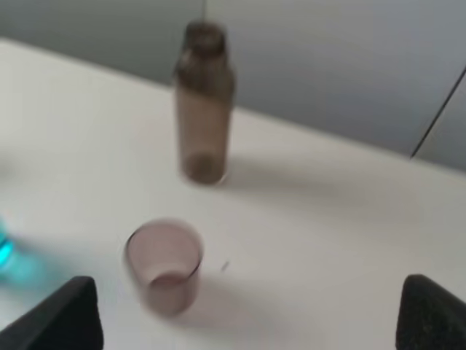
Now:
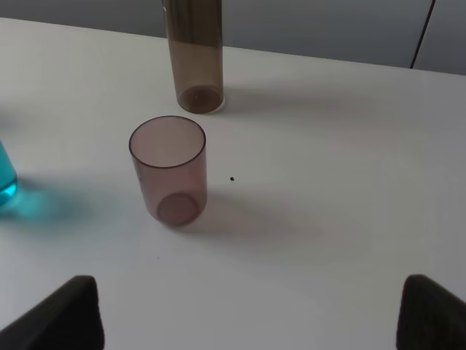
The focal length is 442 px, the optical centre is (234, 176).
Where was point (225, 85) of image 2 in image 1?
[230, 155]
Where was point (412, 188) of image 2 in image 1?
[397, 309]
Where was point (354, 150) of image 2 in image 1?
[347, 254]
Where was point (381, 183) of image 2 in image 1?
[368, 299]
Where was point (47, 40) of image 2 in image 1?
[58, 73]
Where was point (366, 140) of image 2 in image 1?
[361, 244]
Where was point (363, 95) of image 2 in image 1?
[366, 187]
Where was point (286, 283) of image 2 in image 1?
out of view
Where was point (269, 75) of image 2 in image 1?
[276, 149]
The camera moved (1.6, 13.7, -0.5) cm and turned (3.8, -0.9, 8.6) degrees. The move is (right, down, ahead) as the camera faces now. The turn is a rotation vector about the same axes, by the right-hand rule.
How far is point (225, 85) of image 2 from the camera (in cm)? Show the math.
In image 1: (230, 155)
Lens distortion: small
Corrected for the turn = (230, 155) rotated by (-3.8, 0.9, -8.6) degrees = (236, 185)
Shift in y = 185 - 85 = 100 px
Pixels from centre = 185 - 176 = 9 px
Depth = (focal length * move down - pixels from centre * move ahead) / shift = (442 * 13.7 - 9 * (-0.5)) / 100 = (6055.4 - (-4.5)) / 100 = 6059.9 / 100 = 60.6 cm
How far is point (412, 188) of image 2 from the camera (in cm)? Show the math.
In image 1: (397, 309)
Lens distortion: small
Corrected for the turn = (397, 309) rotated by (-3.8, 0.9, -8.6) degrees = (429, 315)
Shift in y = 315 - 188 = 127 px
Pixels from centre = 315 - 176 = 139 px
Depth = (focal length * move down - pixels from centre * move ahead) / shift = (442 * 13.7 - 139 * (-0.5)) / 127 = (6055.4 - (-69.5)) / 127 = 6124.9 / 127 = 48.2 cm
